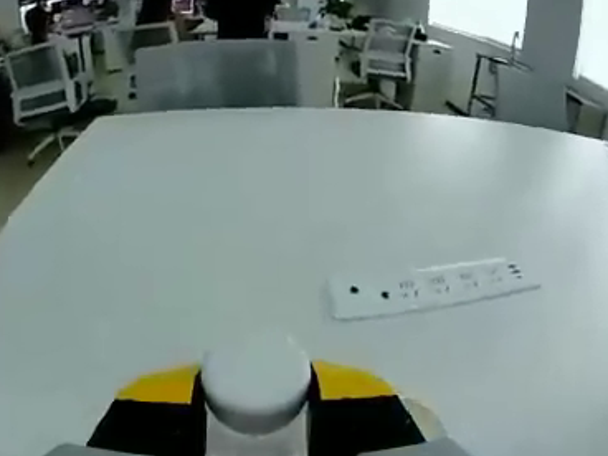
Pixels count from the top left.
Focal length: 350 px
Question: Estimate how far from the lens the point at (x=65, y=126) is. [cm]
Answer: 214.6 cm

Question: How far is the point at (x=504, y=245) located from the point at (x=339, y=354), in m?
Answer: 0.301 m

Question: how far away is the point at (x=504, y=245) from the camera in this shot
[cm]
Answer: 43.5 cm

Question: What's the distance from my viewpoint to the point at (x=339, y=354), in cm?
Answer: 29.3 cm

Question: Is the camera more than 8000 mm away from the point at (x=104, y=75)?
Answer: nope

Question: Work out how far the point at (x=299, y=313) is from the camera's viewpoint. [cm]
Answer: 32.8 cm

